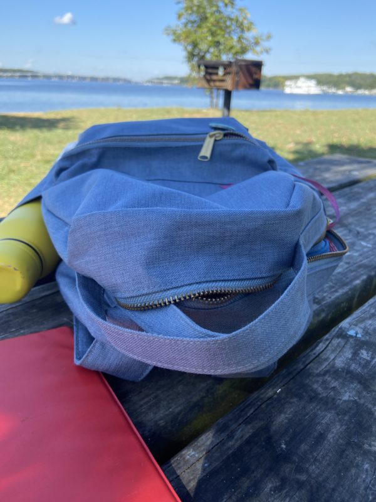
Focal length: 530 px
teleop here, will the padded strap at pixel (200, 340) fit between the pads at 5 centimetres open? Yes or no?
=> yes
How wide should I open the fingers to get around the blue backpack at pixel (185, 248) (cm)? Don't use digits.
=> twenty-seven centimetres
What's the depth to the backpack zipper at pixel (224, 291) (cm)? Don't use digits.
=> forty-six centimetres
